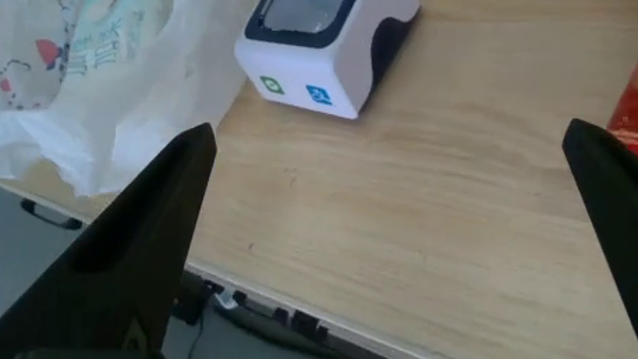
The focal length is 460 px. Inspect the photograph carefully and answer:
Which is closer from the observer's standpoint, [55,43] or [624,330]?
[624,330]

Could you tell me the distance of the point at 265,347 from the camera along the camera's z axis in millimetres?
1315

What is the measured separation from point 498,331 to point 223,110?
261mm

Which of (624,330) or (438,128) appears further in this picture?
(438,128)

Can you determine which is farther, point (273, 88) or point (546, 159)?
point (273, 88)

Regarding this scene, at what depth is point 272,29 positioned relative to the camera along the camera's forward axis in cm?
31.4

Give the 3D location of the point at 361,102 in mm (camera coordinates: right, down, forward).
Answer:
(29, -52, 306)

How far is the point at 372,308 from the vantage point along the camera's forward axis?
25.1cm

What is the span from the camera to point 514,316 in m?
0.22

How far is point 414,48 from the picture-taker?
329 mm

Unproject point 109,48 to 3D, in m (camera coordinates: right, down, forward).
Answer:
(-0.170, -0.108, 0.383)

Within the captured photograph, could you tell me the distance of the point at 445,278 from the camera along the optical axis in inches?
9.45

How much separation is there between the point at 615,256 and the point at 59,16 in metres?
0.53

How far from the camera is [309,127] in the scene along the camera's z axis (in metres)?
0.34

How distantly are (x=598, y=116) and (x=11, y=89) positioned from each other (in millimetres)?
466

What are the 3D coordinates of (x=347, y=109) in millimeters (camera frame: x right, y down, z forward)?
(20, -47, 303)

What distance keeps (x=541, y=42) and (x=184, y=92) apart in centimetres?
25.2

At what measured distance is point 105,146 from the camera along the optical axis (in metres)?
0.35

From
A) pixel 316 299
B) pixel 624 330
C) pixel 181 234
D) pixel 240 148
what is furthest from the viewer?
pixel 240 148

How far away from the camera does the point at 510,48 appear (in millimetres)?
290

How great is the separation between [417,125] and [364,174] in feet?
0.15

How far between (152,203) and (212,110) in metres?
0.28

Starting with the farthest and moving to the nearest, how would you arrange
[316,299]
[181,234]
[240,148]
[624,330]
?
[240,148]
[316,299]
[624,330]
[181,234]
